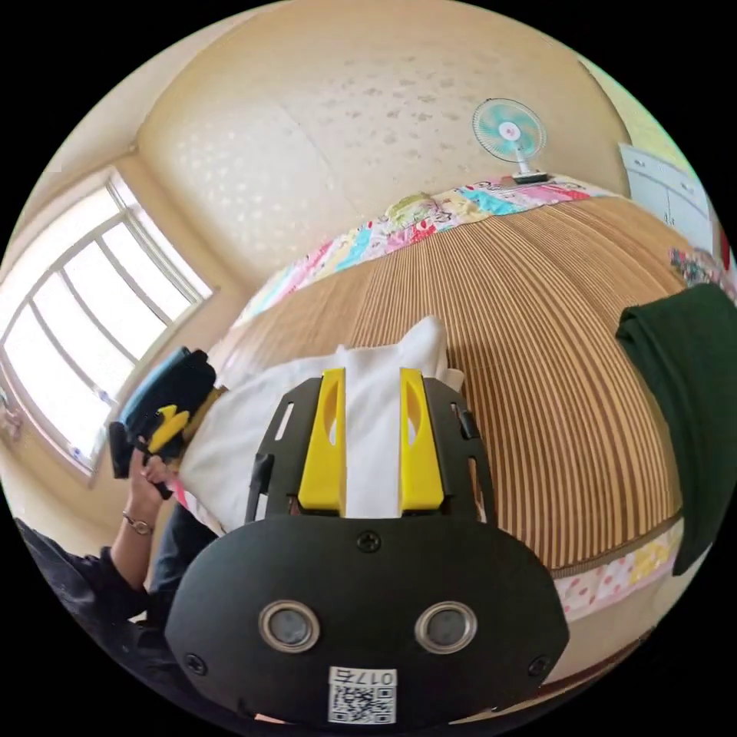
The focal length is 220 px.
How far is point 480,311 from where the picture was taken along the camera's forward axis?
1.095 ft

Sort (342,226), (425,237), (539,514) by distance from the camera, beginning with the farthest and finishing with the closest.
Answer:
(342,226), (425,237), (539,514)

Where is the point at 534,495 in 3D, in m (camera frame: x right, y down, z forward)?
(0.161, 0.114, 0.151)

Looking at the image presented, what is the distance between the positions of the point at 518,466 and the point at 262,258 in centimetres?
212.2

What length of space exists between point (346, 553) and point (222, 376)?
0.977 metres

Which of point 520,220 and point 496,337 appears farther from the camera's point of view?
point 520,220

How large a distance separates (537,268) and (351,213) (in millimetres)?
1385

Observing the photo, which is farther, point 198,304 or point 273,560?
point 198,304

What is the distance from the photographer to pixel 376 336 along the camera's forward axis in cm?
43.1

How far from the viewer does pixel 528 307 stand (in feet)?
0.935

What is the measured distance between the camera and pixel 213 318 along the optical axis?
1.584m

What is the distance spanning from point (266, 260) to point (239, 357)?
1.285 meters

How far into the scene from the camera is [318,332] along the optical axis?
570 mm

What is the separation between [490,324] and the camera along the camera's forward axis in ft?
1.010

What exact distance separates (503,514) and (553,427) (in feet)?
0.350

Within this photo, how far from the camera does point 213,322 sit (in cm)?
158.2

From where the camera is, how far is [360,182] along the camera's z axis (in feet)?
3.532

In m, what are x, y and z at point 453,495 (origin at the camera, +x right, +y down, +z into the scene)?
(0.028, 0.038, 0.060)

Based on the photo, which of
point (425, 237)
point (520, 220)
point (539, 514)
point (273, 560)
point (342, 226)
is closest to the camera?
point (273, 560)

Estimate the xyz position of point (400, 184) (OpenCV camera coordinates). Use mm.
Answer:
(214, -1231, 1055)

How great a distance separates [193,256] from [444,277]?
7.336ft

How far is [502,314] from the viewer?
306mm

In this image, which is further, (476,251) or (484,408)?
(476,251)
